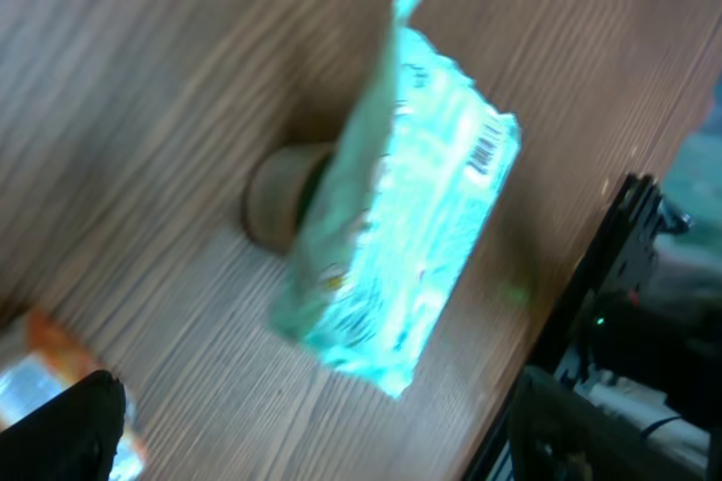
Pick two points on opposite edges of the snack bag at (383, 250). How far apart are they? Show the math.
Real span ≈ 11.8 cm
Edges: (334, 368), (459, 70)
Span in pixels = √((459 − 334)² + (368 − 70)²) = 323 px
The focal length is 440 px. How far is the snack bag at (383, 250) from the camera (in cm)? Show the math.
Distance = focal length × real span / span in pixels = 440 × 11.8 / 323 = 16.1 cm
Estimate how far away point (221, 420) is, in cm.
25.5
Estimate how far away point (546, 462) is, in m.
0.08
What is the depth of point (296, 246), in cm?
15.7
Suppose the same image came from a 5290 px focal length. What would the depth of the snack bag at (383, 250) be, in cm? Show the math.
Distance = focal length × real span / span in pixels = 5290 × 11.8 / 323 = 193.3 cm
